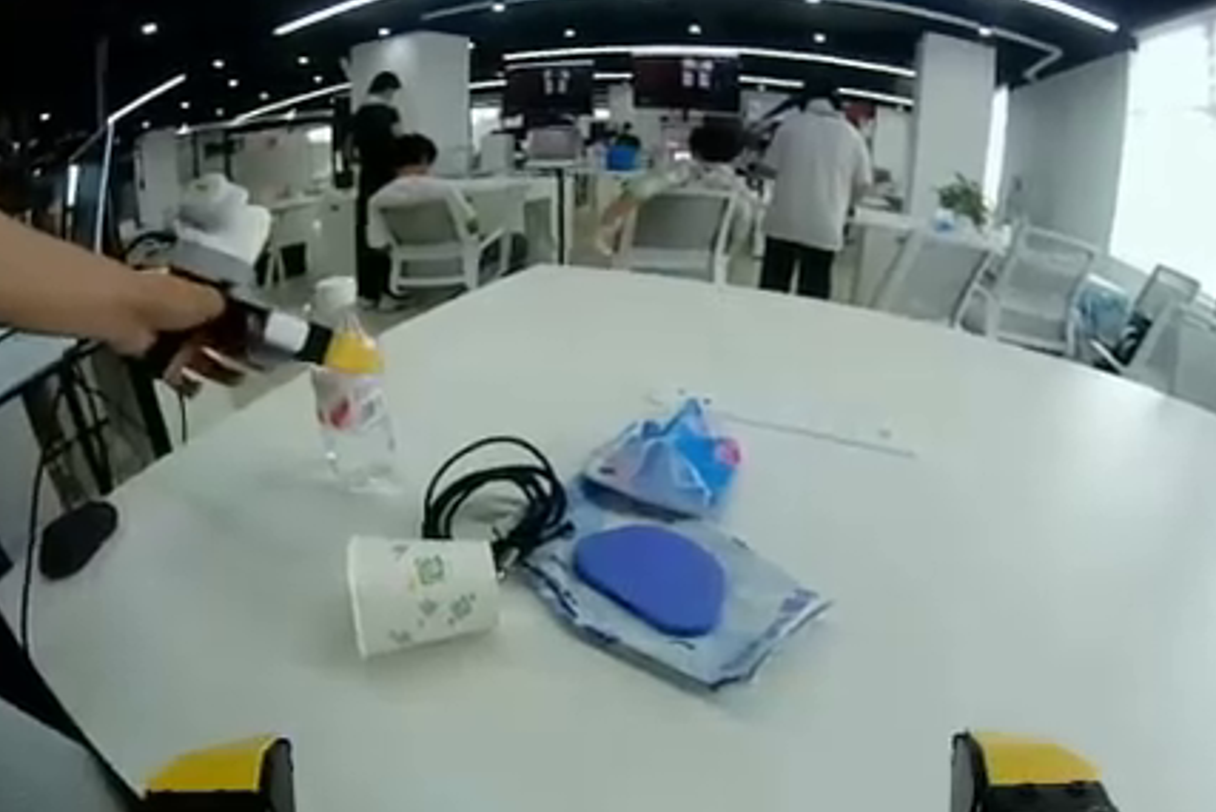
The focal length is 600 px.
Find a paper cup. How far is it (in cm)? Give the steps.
Position in the image: (420, 591)
Endpoints: (417, 542), (431, 641)
Size in pixels = √((431 − 417)² + (641 − 542)²) = 100 px
Actual size ≈ 5.7 cm
Distance from the camera = focal length × actual size / size in pixels = 600 × 5.7 / 100 = 34.2 cm
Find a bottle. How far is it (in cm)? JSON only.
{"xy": [351, 397], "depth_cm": 42.8}
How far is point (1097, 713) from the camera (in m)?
0.278
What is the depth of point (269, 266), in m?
4.416
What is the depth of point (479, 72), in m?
5.292
